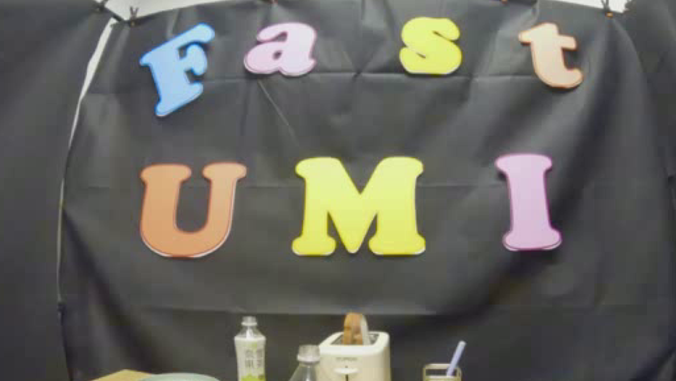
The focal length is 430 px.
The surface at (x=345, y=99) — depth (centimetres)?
Somewhere near 115.1 centimetres.
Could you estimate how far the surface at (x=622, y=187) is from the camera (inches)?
Estimated at 37.4 inches.
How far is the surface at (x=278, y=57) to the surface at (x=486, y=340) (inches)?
Close to 42.6 inches.
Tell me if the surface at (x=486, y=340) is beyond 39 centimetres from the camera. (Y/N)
Y
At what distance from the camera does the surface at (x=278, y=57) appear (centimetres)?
Close to 123.4 centimetres.
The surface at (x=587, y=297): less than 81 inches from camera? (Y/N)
Y
